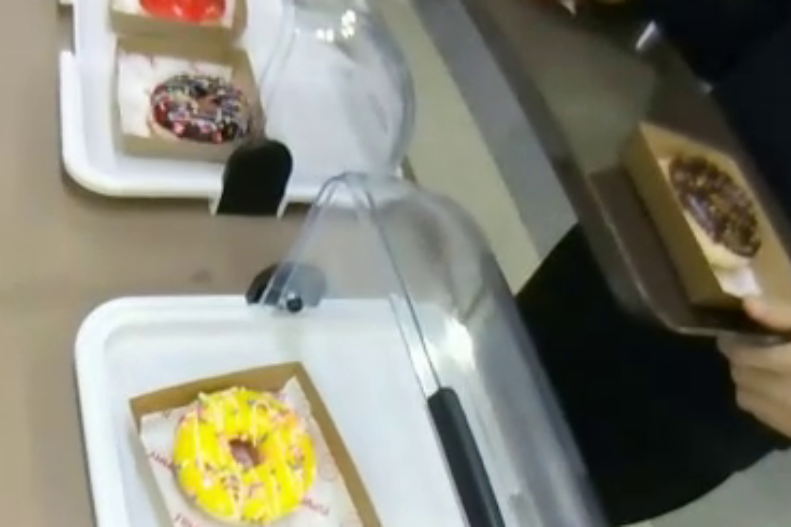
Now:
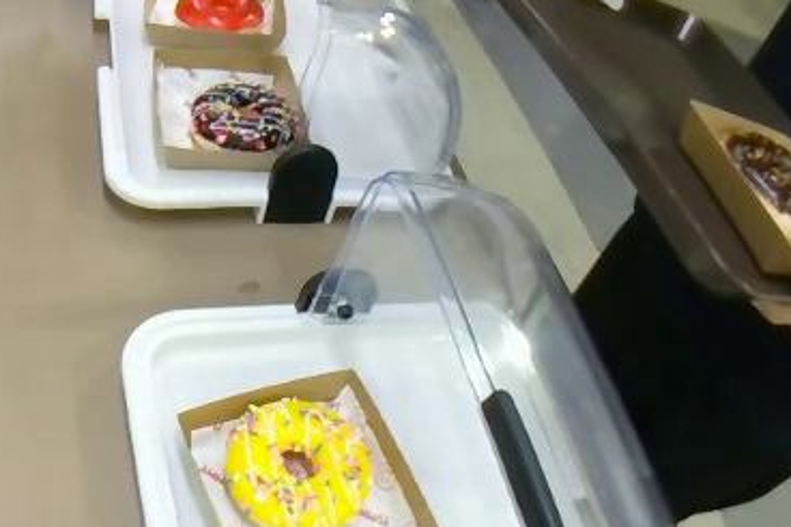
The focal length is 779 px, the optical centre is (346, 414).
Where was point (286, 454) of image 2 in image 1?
[233, 443]
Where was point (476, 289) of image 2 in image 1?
[423, 288]
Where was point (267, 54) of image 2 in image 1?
[227, 47]
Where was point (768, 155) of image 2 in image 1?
[709, 183]
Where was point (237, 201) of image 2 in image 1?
[192, 191]
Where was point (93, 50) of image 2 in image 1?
[56, 35]
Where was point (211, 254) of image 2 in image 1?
[165, 244]
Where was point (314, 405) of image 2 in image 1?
[261, 395]
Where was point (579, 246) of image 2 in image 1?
[521, 249]
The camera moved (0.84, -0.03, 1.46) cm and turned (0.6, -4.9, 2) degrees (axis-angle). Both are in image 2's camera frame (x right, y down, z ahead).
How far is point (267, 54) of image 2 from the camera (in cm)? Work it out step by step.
Match in image 1: (227, 47)
Lens distortion: too large to triangulate
Depth by eye ≈ 71.1 cm
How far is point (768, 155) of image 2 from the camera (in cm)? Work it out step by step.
Match in image 1: (709, 183)
Lens distortion: too large to triangulate
Depth by eye ≈ 42.4 cm
